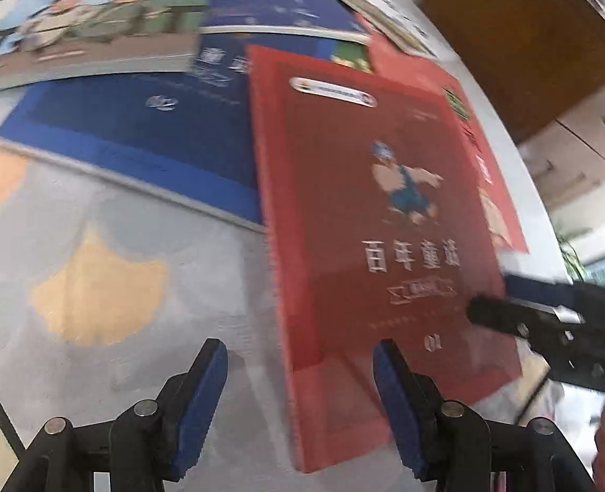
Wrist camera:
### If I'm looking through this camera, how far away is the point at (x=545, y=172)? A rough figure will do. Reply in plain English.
I'd estimate 57 cm.

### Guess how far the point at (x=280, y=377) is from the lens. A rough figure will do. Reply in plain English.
Approximately 13 cm.

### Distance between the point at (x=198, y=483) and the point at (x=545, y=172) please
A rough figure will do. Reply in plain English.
approx 80 cm

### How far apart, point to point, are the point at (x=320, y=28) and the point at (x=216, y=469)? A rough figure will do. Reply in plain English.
About 27 cm apart.

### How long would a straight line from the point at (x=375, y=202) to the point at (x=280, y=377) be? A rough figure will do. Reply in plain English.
Around 10 cm, point to point.

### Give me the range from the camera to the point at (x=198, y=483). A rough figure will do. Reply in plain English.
Roughly 10 cm.

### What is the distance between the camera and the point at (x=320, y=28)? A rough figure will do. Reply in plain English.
The point at (x=320, y=28) sits about 20 cm away.

